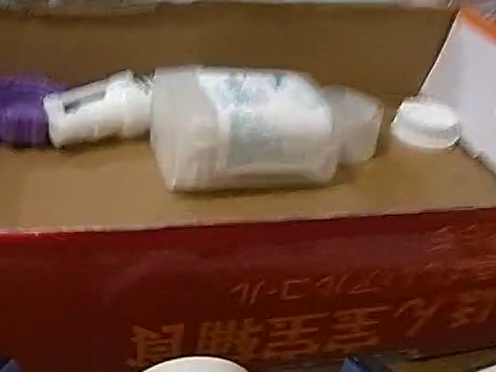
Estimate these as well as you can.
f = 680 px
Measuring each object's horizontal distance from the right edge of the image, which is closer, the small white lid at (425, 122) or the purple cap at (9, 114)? The small white lid.
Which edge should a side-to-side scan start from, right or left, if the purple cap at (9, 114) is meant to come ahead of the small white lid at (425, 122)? Left.
